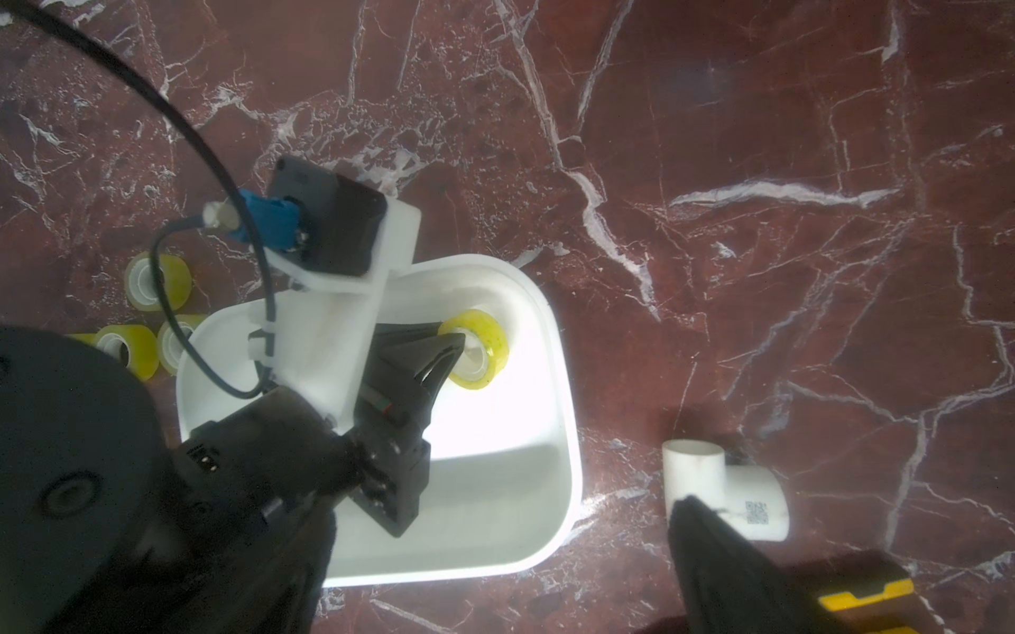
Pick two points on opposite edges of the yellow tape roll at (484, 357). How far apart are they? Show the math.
Actual size ≈ 4.9 cm
Edge pixels: (466, 311), (486, 385)
Apparent size = √((486 − 466)² + (385 − 311)²) = 77 px
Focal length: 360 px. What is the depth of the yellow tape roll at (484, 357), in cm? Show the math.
Distance = focal length × actual size ÷ apparent size = 360 × 4.9 ÷ 77 = 22.9 cm
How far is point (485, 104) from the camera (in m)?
0.262
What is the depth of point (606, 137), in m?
0.248
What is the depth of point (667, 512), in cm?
22.6
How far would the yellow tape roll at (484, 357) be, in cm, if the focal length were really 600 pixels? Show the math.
Distance = focal length × actual size ÷ apparent size = 600 × 4.9 ÷ 77 = 38.2 cm
